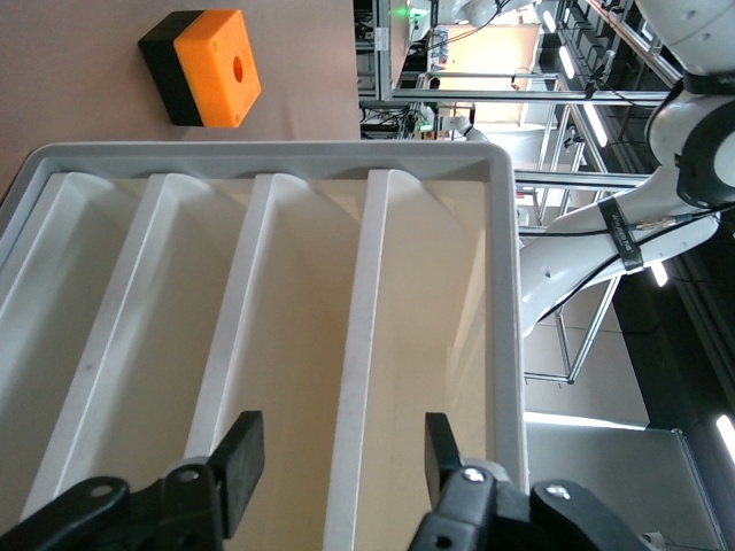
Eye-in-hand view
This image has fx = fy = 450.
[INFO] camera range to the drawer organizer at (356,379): 0.199 meters
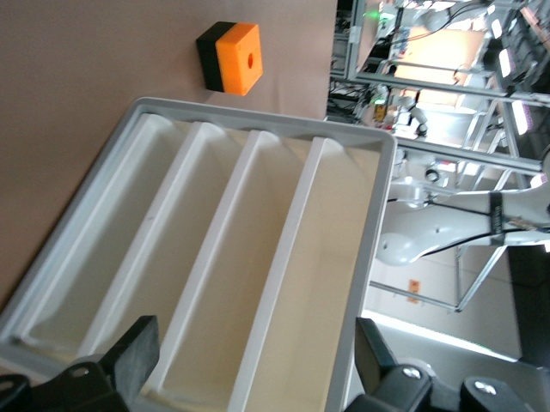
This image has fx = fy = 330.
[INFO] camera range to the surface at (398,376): 0.104 meters
